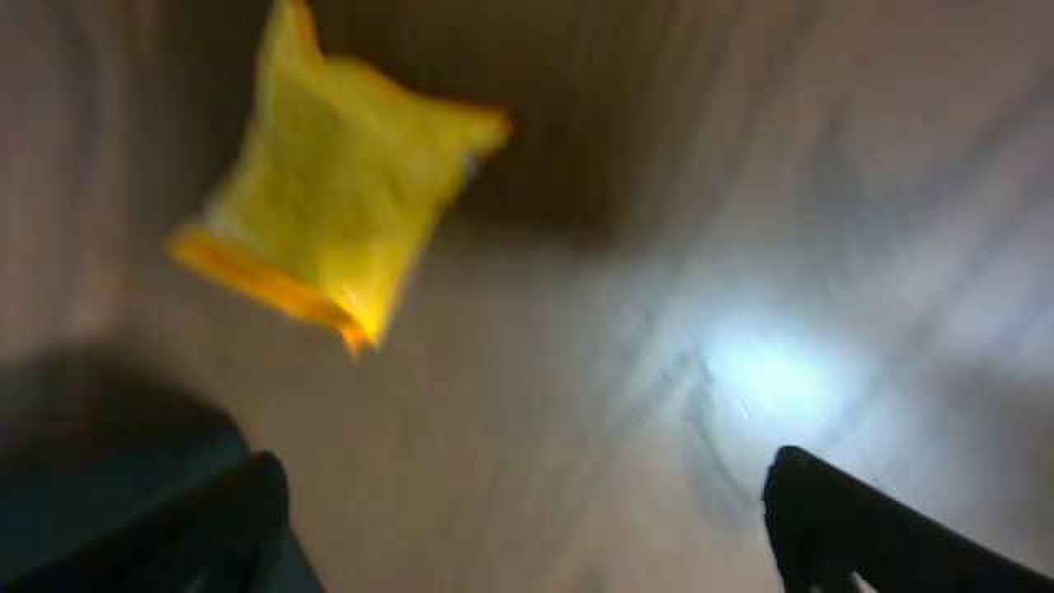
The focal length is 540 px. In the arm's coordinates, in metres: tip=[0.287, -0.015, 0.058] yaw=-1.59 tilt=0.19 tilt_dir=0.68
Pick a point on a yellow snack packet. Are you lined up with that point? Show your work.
Yellow snack packet: at (349, 173)
Where the gripper would land: (552, 344)
Offset right in the picture: about -0.048 m
Offset up in the picture: about 0.052 m
Picture right, in the arm's axes = (cos(yaw), sin(yaw)) = (cos(-1.59), sin(-1.59)) = (-0.019, -1.000)
Picture up, in the arm's axes = (-sin(yaw), cos(yaw)) = (1.000, -0.019)
Move = offset right * picture right + offset up * picture up = -0.048 * (-0.019, -1.000) + 0.052 * (1.000, -0.019) = (0.053, 0.047) m
Goal = tip + move = (0.287, -0.015) + (0.053, 0.047) = (0.340, 0.032) m
Distance to move = sqrt(0.053^2 + 0.047^2) = 0.071 m
Lined up (within 0.02 m)? 0.071 >= 0.02, so no
